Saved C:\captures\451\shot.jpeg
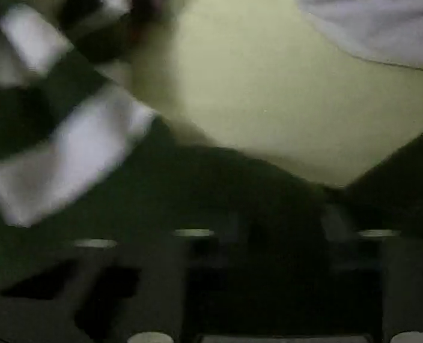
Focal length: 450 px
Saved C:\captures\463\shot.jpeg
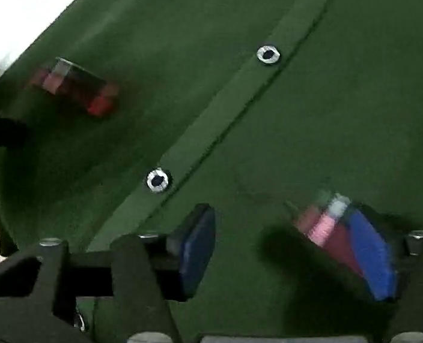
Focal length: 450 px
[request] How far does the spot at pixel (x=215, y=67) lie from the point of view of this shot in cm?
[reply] From where the picture was taken, the spot at pixel (x=215, y=67) is about 22.8 cm away.
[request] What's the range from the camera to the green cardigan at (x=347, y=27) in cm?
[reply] The camera sees the green cardigan at (x=347, y=27) at a depth of 21.1 cm.
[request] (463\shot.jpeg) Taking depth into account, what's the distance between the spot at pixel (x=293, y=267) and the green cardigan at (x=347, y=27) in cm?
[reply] Between the spot at pixel (x=293, y=267) and the green cardigan at (x=347, y=27), the distance is 12.4 cm.
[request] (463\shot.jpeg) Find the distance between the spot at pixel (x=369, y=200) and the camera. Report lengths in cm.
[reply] Relative to the camera, the spot at pixel (x=369, y=200) sits at a depth of 17.2 cm.
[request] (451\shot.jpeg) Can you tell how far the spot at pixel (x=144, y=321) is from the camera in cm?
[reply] The distance from the camera to the spot at pixel (x=144, y=321) is 6.7 cm.
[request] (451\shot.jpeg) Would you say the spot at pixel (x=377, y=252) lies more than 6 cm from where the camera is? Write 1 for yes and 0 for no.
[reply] 1
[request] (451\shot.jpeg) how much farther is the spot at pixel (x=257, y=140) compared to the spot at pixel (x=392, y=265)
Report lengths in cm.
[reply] How much farther the spot at pixel (x=257, y=140) is than the spot at pixel (x=392, y=265) from the camera: 13.1 cm.
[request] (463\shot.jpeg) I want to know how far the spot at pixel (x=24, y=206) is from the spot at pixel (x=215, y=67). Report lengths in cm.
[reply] The actual distance between the spot at pixel (x=24, y=206) and the spot at pixel (x=215, y=67) is close to 12.9 cm.
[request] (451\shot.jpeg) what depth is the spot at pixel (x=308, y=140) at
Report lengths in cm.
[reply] Judging by eye, the spot at pixel (x=308, y=140) is 20.0 cm from the camera.
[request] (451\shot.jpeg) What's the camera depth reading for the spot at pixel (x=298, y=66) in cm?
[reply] The depth of the spot at pixel (x=298, y=66) is 22.5 cm.
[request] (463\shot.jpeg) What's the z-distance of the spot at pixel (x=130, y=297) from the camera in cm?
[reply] From where the picture was taken, the spot at pixel (x=130, y=297) is about 7.5 cm away.
